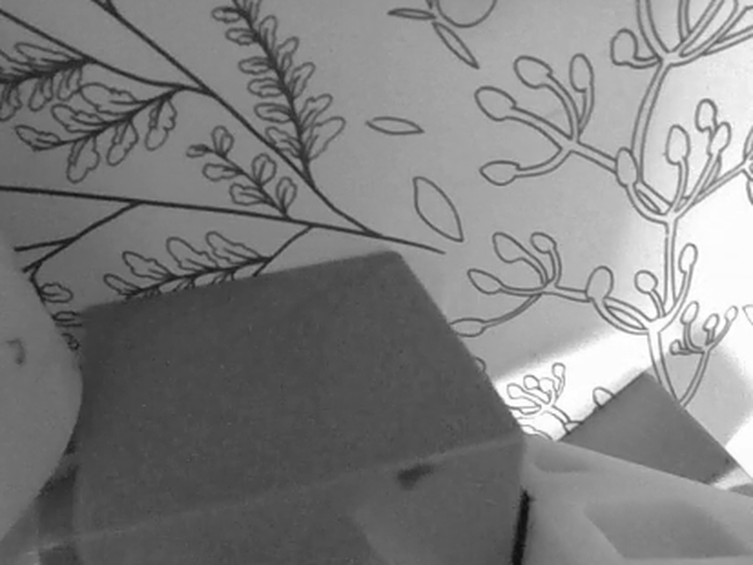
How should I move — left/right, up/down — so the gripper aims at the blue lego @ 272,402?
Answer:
Left by 0.2cm, then up by 2.6cm
